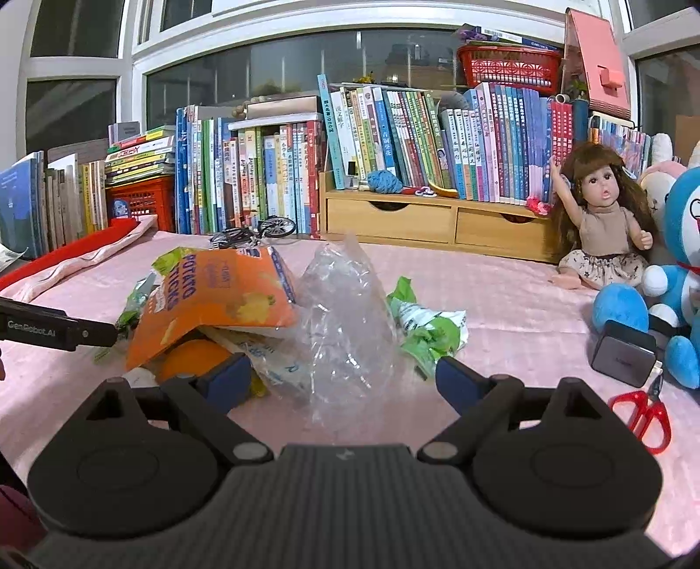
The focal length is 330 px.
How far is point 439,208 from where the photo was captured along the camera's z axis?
1.869 ft

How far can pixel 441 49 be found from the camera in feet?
2.16

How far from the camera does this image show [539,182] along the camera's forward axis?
533mm

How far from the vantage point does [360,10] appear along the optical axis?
0.59 meters

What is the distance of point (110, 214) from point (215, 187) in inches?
13.77

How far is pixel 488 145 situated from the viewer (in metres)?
0.52

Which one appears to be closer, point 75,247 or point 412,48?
point 75,247

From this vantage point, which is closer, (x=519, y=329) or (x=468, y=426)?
(x=468, y=426)

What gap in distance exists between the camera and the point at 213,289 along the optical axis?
0.25 metres

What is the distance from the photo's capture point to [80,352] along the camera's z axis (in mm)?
258

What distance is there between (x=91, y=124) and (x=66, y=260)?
23.72 inches

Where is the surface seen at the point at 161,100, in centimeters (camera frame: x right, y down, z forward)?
(-64.0, -62.3, 87.0)

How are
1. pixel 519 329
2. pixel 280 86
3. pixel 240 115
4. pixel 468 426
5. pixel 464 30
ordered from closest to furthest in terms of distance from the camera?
1. pixel 468 426
2. pixel 519 329
3. pixel 464 30
4. pixel 240 115
5. pixel 280 86

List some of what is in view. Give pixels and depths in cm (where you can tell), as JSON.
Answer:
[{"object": "dark box", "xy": [624, 352]}, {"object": "doll", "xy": [608, 223], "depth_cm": 38.1}, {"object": "crumpled clear plastic bag", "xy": [346, 320]}, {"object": "wooden drawer shelf", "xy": [433, 219], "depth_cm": 57.7}]

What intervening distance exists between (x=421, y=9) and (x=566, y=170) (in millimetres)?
514

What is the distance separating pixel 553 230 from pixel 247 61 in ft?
3.04

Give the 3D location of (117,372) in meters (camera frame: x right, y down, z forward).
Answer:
(-0.213, 0.086, 0.241)

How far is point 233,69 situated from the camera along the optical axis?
0.81m
